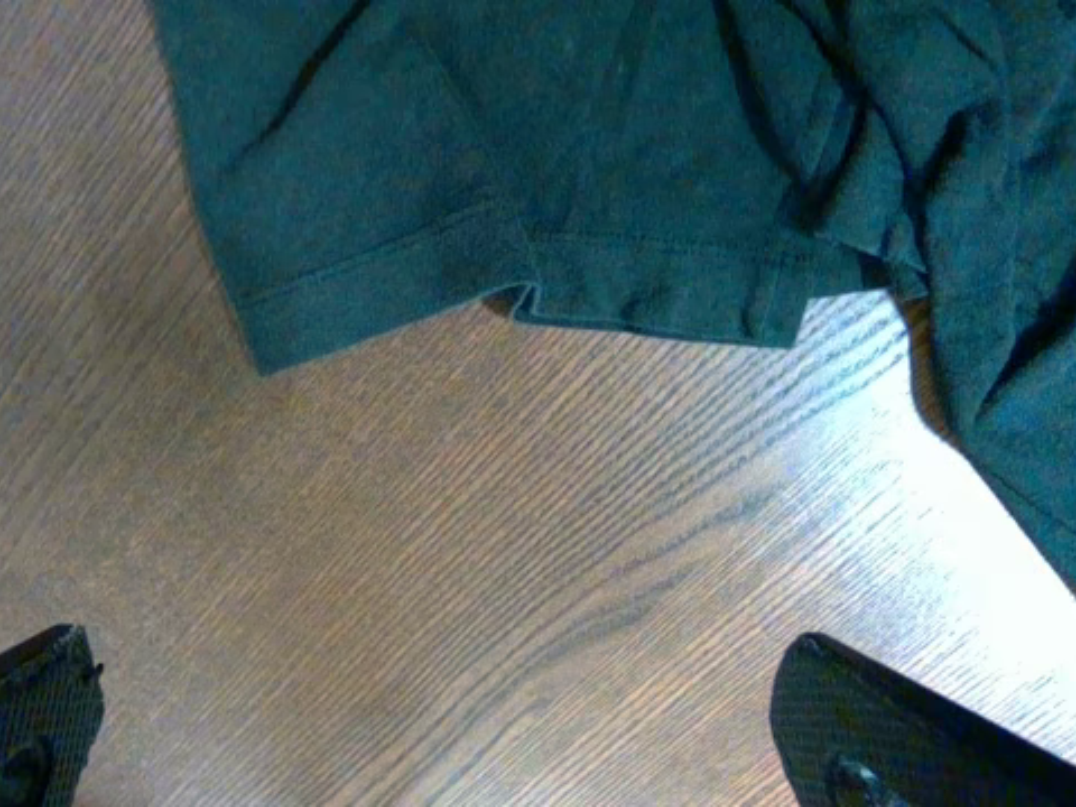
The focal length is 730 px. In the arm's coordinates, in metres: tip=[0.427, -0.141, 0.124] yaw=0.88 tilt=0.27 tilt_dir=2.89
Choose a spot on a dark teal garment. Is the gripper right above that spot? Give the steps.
Dark teal garment: at (669, 164)
Spot straight below the gripper: (486, 436)
Error right in the image ≈ 0.048 m
Error up in the image ≈ 0.079 m
Image right, in the arm's axes = (cos(yaw), sin(yaw)) = (cos(0.88), sin(0.88)) = (0.637, 0.771)
Image up, in the arm's axes = (-sin(yaw), cos(yaw)) = (-0.771, 0.637)
Move = error right · image right + error up · image up = 0.048 · (0.637, 0.771) + 0.079 · (-0.771, 0.637) = (-0.030, 0.087) m
Goal = tip + move = (0.427, -0.141) + (-0.030, 0.087) = (0.397, -0.054) m
Length of the move = √((-0.030)² + 0.087²) = 0.092 m
Lined up (within 0.02 m)? 0.092 ≥ 0.02, so no
